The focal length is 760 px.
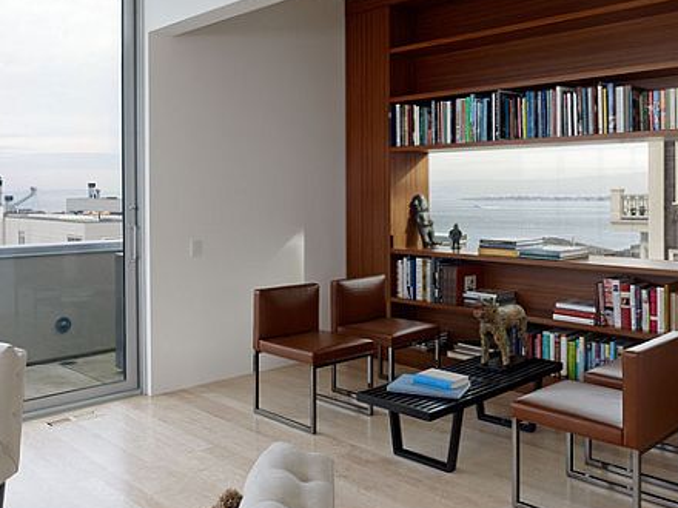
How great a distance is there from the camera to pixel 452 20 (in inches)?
209

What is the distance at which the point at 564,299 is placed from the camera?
15.5 feet

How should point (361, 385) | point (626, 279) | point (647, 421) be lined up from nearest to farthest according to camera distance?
point (647, 421)
point (626, 279)
point (361, 385)

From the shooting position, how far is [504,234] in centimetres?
524

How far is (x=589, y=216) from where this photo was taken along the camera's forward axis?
4735 millimetres

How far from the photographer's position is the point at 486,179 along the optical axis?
530 centimetres

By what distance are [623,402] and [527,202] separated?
2503 mm

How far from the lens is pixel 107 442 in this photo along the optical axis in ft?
13.3

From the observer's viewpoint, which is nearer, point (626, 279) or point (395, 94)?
point (626, 279)

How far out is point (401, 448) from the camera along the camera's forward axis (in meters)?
3.80

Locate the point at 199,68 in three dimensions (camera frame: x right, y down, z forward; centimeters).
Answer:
(-93, -124, 504)

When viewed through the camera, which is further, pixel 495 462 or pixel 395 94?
pixel 395 94

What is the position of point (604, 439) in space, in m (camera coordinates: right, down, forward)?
(1.00, 0.70, 2.82)

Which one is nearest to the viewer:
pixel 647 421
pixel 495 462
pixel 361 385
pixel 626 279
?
pixel 647 421

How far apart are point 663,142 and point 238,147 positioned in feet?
9.10

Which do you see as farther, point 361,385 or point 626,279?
point 361,385

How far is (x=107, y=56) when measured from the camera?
4.79m

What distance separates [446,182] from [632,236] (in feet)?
5.03

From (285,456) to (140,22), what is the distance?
3.93 meters

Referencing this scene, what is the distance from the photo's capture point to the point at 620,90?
4127mm

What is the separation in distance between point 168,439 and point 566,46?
10.8ft

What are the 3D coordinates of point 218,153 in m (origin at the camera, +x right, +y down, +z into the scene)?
(-0.82, -0.69, 5.18)

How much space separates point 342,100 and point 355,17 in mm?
633
